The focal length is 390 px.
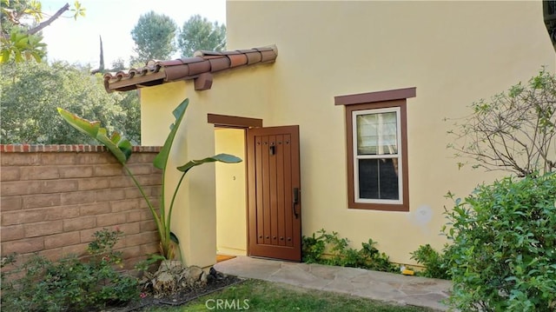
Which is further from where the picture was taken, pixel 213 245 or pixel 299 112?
pixel 299 112

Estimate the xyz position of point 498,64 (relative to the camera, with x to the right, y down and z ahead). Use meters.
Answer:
(3.09, -1.28, 5.52)

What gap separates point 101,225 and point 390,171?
14.4 feet

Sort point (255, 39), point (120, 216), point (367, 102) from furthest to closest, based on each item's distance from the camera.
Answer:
1. point (255, 39)
2. point (367, 102)
3. point (120, 216)

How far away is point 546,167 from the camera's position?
488cm

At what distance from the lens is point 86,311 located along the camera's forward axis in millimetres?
4598

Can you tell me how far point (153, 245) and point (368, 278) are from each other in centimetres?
320

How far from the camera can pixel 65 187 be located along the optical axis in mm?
4789

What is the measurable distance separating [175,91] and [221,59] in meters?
0.89

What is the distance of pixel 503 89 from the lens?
5.46 metres

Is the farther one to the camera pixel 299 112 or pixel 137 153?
pixel 299 112

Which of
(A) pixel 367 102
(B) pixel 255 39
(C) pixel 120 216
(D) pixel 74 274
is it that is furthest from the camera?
(B) pixel 255 39

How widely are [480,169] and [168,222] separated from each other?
4509 mm

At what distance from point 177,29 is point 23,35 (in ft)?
58.5

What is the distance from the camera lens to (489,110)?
517cm

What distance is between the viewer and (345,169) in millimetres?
6746

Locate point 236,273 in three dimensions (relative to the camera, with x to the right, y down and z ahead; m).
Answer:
(-0.65, 1.86, 6.24)

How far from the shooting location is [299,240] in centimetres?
678

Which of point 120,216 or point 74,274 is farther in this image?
point 120,216

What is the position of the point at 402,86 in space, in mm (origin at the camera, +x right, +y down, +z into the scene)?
(1979, -1103, 6246)

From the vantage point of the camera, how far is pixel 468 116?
569cm

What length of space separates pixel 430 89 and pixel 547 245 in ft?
13.1

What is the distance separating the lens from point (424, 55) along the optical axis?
6082 mm
